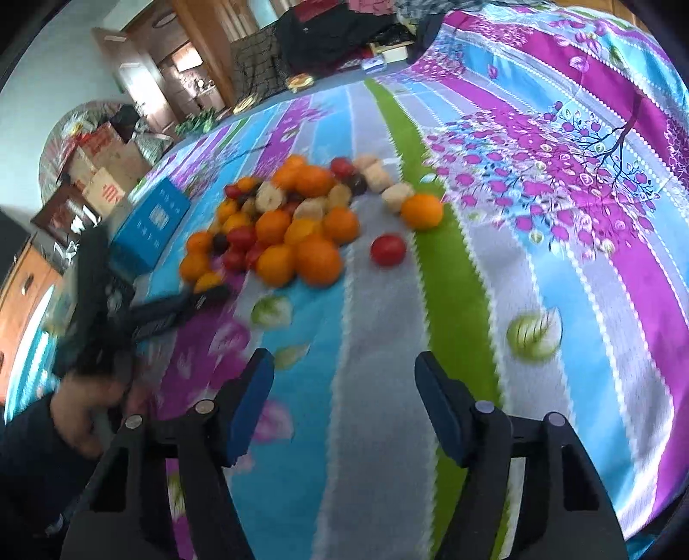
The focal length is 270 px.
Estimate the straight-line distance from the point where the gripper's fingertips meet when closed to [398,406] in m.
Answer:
0.050

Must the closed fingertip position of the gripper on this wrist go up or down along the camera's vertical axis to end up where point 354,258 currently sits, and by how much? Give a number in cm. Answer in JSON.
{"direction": "up", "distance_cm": 6.2}

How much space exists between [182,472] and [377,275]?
0.626ft

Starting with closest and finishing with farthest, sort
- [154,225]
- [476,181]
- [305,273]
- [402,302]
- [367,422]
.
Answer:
[367,422]
[402,302]
[305,273]
[476,181]
[154,225]

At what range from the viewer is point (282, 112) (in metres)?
0.651

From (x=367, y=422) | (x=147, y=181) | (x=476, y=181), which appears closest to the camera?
(x=367, y=422)

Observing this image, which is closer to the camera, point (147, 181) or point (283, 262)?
point (283, 262)

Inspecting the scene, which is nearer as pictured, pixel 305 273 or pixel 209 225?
pixel 305 273

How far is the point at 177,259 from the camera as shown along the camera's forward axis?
335 mm

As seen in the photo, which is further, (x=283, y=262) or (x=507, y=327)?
(x=283, y=262)

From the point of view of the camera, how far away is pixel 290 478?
13.2 centimetres

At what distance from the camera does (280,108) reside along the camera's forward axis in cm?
70.1

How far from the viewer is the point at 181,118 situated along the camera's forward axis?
1988mm

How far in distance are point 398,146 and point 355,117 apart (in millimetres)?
189

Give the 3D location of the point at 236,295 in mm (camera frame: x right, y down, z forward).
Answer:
(-109, 9, 254)

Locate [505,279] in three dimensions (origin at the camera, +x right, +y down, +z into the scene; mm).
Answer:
(120, -5, 171)

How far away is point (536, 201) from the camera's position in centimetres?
20.2

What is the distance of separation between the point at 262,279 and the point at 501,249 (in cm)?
21.0

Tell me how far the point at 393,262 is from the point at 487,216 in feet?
0.337

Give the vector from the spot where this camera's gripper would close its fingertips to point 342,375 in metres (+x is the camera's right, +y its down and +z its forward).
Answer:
(-0.003, 0.023, 0.041)

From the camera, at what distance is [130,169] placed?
1.229 m

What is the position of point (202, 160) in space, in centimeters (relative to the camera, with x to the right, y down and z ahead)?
(-40.9, -36.4, 62.2)

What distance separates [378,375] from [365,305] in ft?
0.188

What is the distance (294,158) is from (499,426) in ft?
1.297

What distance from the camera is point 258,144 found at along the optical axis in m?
0.519

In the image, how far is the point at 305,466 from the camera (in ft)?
0.445

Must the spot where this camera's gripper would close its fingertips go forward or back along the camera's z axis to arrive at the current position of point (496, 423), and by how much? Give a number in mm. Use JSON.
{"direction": "back", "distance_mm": 67}
